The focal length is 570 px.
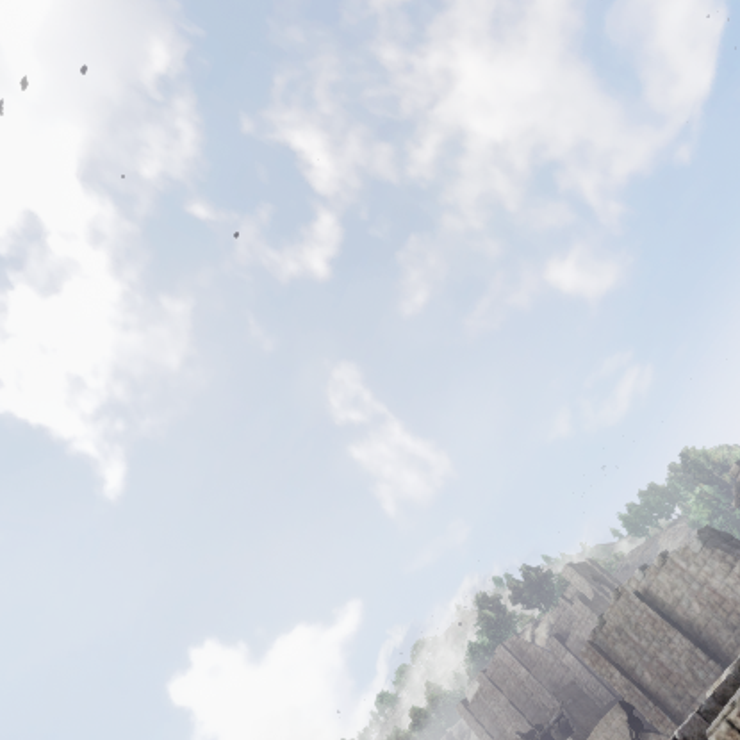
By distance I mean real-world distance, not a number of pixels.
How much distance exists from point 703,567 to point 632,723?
1163cm

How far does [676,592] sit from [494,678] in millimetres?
40097

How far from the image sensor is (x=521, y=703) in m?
57.3

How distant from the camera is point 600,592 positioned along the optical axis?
188ft

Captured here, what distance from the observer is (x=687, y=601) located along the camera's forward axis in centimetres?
2641

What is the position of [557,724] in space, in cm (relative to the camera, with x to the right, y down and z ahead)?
(1641, 3090, 4734)

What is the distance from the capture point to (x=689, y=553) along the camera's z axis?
26.0 metres

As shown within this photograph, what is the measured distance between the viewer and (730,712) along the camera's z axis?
15.8ft

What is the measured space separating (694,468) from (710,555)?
148ft

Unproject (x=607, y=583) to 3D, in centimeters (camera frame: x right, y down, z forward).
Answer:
(2622, 2367, 6051)

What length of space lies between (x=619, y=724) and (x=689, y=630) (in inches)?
337

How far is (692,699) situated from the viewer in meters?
27.1

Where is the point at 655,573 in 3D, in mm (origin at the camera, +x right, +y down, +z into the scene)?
(14343, 10247, 27514)

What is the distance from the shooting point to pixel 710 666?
25.6 meters

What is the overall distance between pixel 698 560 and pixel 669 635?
445 centimetres

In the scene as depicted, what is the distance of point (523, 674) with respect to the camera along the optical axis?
57161 mm

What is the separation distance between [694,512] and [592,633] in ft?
129

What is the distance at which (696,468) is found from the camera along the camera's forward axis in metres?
64.4
